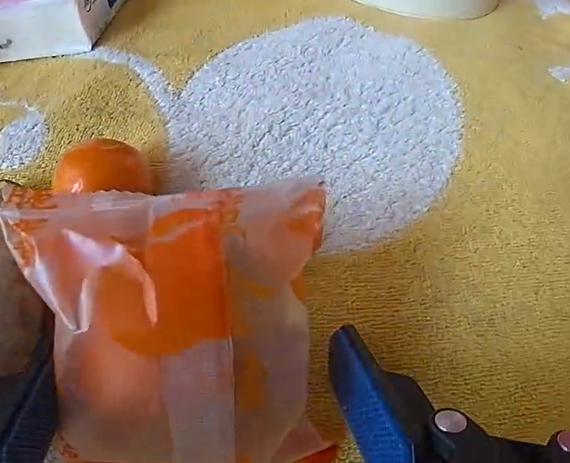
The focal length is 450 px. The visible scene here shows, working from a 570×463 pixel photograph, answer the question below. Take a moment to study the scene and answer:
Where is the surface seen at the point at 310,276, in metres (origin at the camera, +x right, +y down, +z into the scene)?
(0.009, 0.015, 0.147)

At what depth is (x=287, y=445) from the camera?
0.327ft

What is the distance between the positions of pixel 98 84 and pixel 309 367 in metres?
0.18

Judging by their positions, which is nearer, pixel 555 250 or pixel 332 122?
pixel 555 250

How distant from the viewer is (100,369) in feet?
0.26

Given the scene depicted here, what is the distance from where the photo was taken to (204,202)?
0.286 ft

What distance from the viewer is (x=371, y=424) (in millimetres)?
91

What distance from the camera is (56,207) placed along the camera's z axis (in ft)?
0.28

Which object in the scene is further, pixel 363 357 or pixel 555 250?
pixel 555 250

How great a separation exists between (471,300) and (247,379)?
0.09 m

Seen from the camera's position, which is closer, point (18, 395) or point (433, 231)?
point (18, 395)

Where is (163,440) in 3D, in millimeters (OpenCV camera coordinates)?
(-25, 46, 87)

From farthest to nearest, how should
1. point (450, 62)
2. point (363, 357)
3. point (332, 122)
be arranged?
1. point (450, 62)
2. point (332, 122)
3. point (363, 357)

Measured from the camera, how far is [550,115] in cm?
18.4

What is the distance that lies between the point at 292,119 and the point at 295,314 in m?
0.12

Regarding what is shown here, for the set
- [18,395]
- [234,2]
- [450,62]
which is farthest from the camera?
[234,2]

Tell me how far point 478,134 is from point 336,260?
8.9 centimetres

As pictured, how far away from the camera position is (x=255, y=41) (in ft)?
0.76

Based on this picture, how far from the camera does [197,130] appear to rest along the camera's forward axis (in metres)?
0.19

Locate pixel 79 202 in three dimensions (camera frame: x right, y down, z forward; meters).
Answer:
(-0.043, -0.006, 0.087)

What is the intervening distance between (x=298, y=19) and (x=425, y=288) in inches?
7.09

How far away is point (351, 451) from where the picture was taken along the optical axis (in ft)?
0.37

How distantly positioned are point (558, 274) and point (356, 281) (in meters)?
0.08
